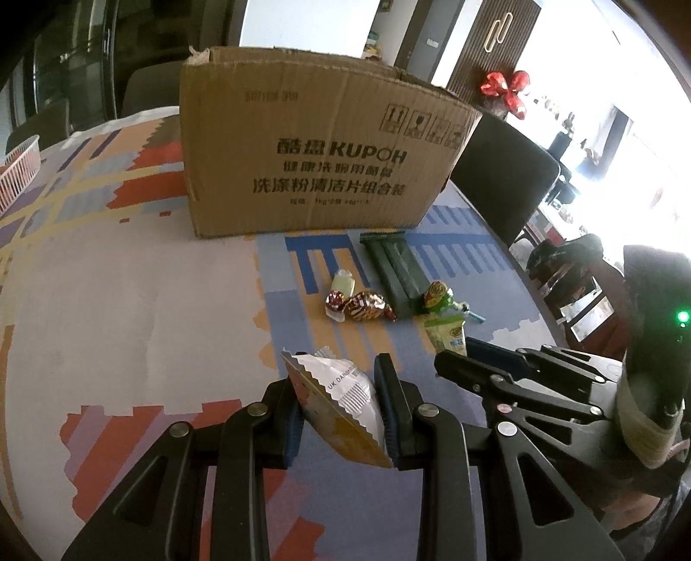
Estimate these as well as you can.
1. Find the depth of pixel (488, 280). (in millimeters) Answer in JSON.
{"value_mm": 267}
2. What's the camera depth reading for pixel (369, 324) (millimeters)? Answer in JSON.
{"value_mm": 199}
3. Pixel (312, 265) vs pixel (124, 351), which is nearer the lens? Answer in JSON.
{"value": "pixel (124, 351)"}
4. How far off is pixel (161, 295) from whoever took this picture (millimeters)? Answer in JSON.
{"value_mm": 169}
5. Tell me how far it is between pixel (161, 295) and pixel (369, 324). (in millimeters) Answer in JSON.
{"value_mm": 162}
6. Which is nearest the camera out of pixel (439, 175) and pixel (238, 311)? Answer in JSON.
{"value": "pixel (238, 311)"}
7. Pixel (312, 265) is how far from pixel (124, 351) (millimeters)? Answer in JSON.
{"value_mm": 165}
